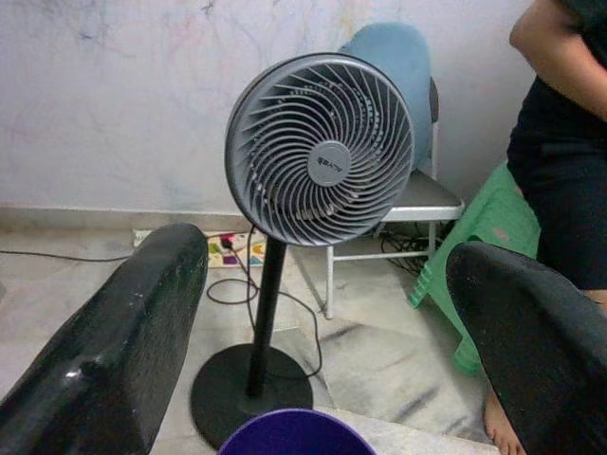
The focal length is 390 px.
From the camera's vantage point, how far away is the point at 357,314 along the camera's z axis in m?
1.221

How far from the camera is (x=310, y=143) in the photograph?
1.660 ft

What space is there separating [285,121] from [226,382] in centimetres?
69.2

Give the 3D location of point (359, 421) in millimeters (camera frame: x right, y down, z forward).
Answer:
(131, 465, 927)

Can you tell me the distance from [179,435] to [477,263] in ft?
3.013

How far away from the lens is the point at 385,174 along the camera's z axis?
0.555 metres

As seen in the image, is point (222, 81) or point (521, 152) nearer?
point (521, 152)

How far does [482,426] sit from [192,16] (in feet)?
4.402

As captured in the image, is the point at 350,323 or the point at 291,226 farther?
the point at 350,323

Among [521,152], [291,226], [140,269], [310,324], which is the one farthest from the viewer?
[310,324]

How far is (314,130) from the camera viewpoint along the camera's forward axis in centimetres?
49.8

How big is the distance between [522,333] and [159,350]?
67 mm

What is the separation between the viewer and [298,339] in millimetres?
1093

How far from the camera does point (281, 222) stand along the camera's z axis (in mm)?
542

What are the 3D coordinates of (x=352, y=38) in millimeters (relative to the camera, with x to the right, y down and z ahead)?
(145, -594, 1199)

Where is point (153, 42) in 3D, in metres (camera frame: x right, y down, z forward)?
(-0.431, -0.527, 1.085)

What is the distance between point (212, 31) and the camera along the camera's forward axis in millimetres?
1105

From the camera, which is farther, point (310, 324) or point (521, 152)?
point (310, 324)

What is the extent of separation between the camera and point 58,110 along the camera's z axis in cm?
111.9

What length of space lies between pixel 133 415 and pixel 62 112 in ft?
4.320

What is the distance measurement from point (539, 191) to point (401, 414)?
24.99 inches

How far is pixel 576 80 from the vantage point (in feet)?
2.611

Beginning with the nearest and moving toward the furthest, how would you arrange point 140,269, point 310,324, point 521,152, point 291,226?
point 140,269 < point 291,226 < point 521,152 < point 310,324
